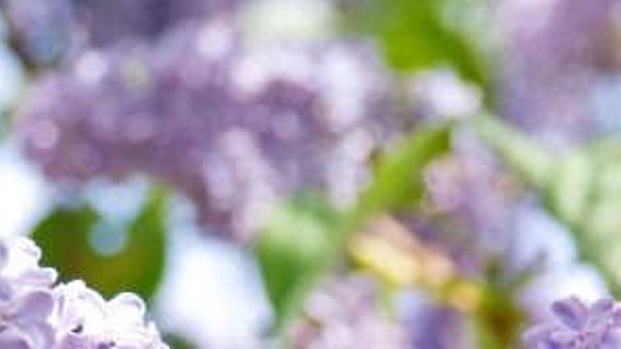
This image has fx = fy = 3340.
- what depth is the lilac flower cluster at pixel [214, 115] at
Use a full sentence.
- Relative to the camera, the lilac flower cluster at pixel [214, 115] sits at a depth of 98.4 centimeters.
